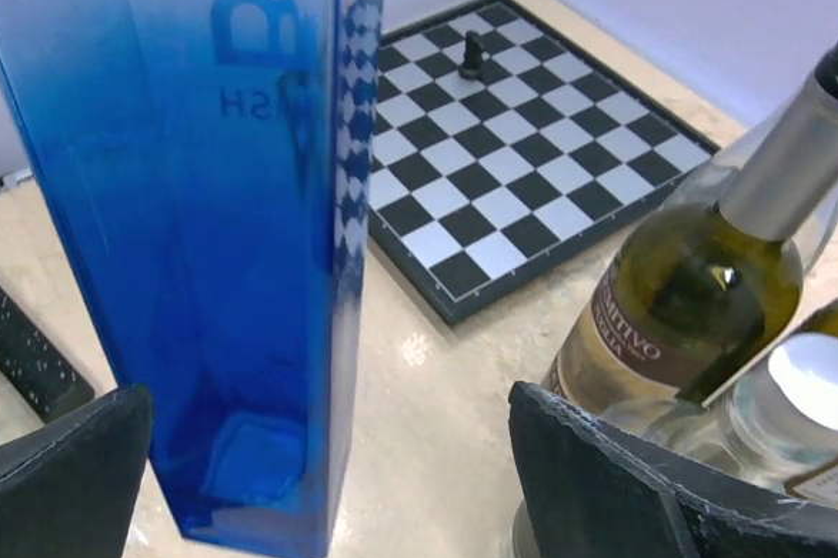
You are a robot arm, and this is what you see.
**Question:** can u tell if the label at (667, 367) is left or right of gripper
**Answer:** Right

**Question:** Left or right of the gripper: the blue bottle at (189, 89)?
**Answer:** Left

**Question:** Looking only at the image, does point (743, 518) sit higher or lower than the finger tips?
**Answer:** Lower

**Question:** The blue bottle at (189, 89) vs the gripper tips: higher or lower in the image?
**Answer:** Higher

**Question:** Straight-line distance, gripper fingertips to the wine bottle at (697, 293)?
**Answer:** Approx. 18.8 centimetres

